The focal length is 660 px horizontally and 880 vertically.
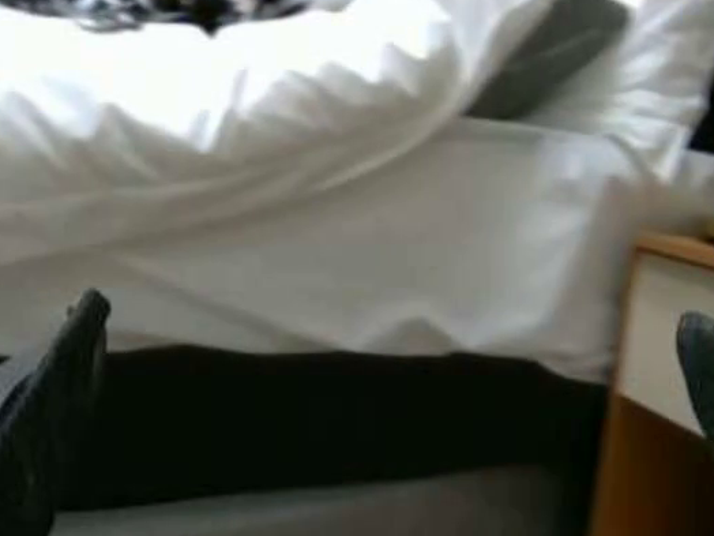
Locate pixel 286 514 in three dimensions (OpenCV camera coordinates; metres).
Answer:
(-0.076, 0.197, 0.685)

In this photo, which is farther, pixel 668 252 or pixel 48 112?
pixel 668 252

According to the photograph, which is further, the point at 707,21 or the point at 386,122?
the point at 707,21

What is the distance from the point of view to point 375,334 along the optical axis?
678 millimetres

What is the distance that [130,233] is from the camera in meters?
0.560

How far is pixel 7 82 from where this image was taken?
51.2 cm

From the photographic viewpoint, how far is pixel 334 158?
0.626 meters

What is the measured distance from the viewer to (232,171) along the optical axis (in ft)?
1.888

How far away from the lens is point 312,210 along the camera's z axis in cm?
63.6

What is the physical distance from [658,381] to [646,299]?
73 mm

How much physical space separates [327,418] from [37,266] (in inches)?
12.11

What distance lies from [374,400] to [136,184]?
30.8cm

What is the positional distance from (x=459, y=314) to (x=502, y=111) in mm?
237

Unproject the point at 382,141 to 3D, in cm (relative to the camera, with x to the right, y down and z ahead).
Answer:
(2.2, -9.0, 64.5)

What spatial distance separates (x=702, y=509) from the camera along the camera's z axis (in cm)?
91.3

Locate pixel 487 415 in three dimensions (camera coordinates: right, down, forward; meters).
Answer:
(0.155, 0.134, 0.792)

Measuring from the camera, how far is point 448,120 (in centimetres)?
68.4

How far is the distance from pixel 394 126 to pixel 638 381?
1.259 feet

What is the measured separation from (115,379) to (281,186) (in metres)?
0.202

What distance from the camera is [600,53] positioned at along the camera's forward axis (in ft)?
2.873

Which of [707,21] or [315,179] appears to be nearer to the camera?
[315,179]
